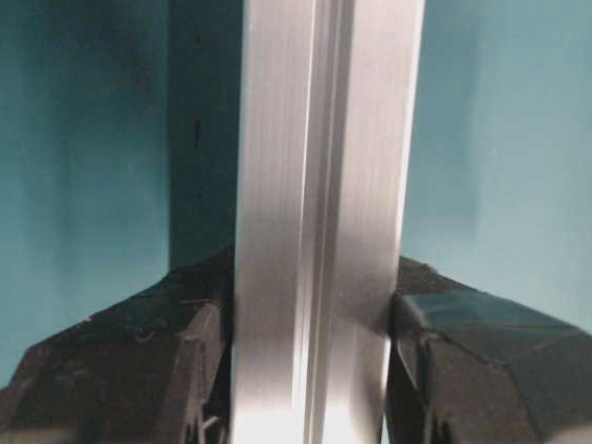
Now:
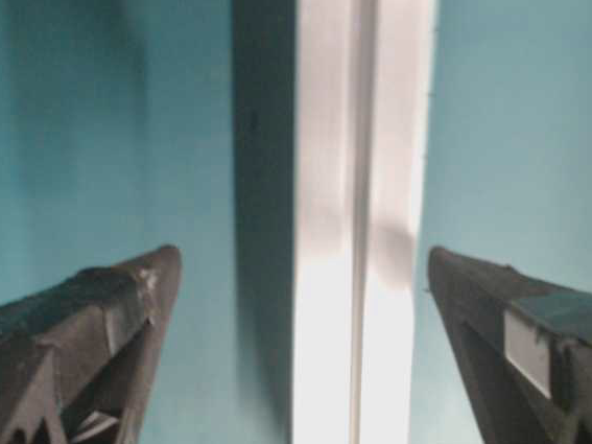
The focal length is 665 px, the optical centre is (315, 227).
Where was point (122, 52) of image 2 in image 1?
[40, 39]
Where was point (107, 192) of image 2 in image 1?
[13, 217]
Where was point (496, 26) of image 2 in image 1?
[522, 40]
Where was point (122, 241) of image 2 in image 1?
[32, 279]
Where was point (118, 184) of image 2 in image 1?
[28, 207]
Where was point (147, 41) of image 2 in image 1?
[73, 26]
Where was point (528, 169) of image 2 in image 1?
[547, 221]
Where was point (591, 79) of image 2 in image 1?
out of view
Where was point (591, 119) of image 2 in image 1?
out of view
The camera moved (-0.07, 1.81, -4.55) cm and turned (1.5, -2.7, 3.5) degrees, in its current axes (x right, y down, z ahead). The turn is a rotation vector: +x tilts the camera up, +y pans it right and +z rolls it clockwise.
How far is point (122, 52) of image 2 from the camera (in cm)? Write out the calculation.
Same point in image 1: (40, 39)
Lens distortion: small
Corrected for the turn = (40, 39) rotated by (-1.5, 2.7, -3.5) degrees = (68, 77)
Parallax in x = 68 - 122 = -54 px
Pixels from centre = 68 - 315 = -247 px
Depth = (focal length * move right - pixels from centre * move ahead) / parallax = (665 * (-0.07) - (-247) * (-4.55)) / (-54) = (-46.55 - 1123.85) / (-54) = -1170.4 / (-54) = 21.7 cm
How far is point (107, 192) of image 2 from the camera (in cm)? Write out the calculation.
Same point in image 1: (13, 217)
Lens distortion: small
Corrected for the turn = (13, 217) rotated by (-1.5, 2.7, -3.5) degrees = (50, 252)
Parallax in y = 252 - 192 = 60 px
Pixels from centre = 252 - 227 = 25 px
Depth = (focal length * move down - pixels from centre * move ahead) / parallax = (665 * 1.81 - 25 * (-4.55)) / 60 = (1203.65 - (-113.75)) / 60 = 1317.4 / 60 = 22.0 cm
